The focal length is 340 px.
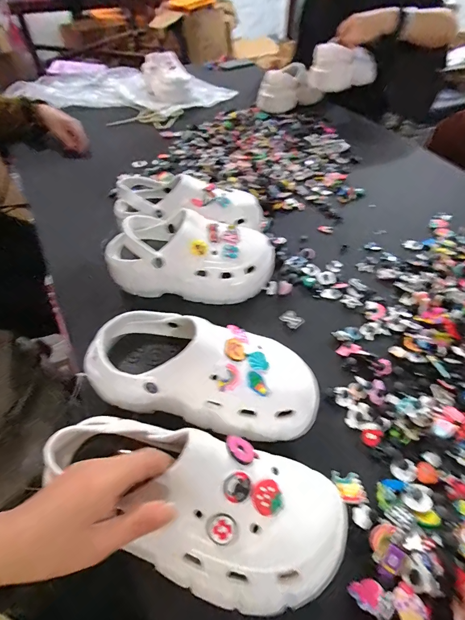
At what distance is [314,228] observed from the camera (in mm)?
669

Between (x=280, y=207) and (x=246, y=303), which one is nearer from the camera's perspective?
(x=246, y=303)

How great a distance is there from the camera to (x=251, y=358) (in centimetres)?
35.8

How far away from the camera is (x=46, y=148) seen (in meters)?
0.85

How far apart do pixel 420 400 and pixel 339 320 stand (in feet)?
0.52

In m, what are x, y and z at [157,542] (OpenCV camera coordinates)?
(-0.061, 0.189, 0.273)

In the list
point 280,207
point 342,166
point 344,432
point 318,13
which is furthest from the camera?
point 318,13

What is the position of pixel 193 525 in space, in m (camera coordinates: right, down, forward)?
(-0.031, 0.172, 0.267)

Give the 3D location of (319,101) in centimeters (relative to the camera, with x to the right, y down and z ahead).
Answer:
(27.7, -66.3, 106.5)

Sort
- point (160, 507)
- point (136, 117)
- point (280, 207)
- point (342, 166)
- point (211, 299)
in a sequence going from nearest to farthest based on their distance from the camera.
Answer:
point (160, 507), point (211, 299), point (280, 207), point (342, 166), point (136, 117)

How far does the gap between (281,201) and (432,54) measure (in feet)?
5.32

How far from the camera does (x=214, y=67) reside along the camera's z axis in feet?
4.48

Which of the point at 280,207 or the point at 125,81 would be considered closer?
the point at 280,207

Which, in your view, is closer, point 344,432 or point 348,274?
point 344,432

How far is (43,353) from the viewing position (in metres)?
0.79

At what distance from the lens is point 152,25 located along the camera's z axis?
5.826ft

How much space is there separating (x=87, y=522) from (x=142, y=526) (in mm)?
38

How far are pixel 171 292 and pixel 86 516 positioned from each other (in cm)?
34.0

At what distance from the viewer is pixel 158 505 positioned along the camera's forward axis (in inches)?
9.75

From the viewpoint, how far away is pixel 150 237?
536 millimetres

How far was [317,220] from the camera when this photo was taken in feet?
2.25

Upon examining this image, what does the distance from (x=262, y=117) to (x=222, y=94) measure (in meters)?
0.20

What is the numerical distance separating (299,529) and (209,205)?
17.64 inches
